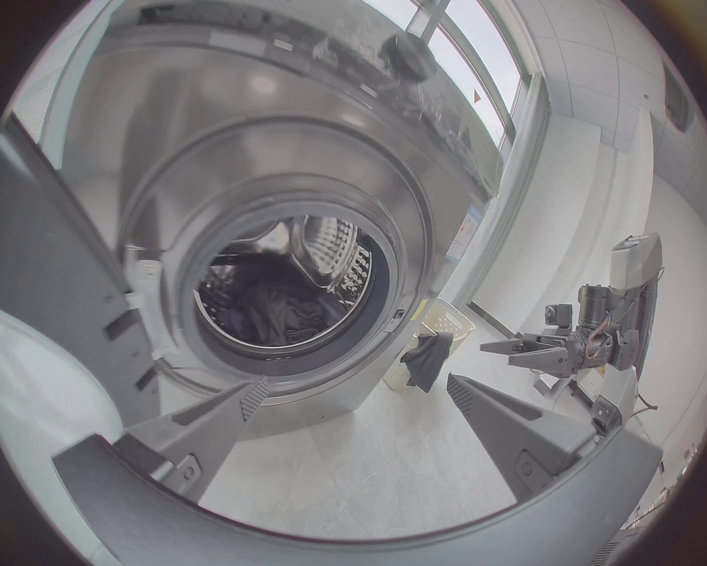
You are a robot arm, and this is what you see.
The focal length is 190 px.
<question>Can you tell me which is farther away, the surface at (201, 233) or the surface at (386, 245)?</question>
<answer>The surface at (386, 245)</answer>
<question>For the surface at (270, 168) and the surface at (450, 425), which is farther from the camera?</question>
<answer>The surface at (450, 425)</answer>
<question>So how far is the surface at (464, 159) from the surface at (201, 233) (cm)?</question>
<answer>About 32.5 centimeters</answer>
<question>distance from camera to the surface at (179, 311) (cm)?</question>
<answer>About 16.1 centimeters</answer>
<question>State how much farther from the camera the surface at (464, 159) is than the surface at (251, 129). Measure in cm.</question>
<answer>About 9.9 centimeters</answer>
